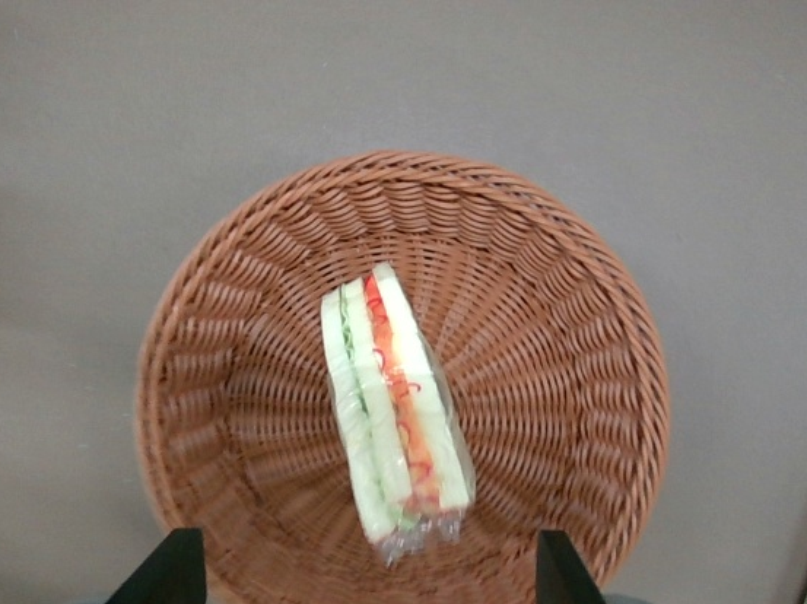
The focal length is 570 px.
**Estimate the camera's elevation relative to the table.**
356 millimetres

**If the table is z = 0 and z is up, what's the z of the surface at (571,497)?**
23 millimetres

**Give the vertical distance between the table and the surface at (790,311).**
0 millimetres

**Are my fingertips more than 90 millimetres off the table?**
Yes

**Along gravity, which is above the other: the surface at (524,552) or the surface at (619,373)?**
The surface at (619,373)

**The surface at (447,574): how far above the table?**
18 millimetres

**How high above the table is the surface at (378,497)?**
109 millimetres

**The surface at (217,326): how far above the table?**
27 millimetres

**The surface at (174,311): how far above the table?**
54 millimetres

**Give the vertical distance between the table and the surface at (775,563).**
0 millimetres

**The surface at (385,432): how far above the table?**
103 millimetres

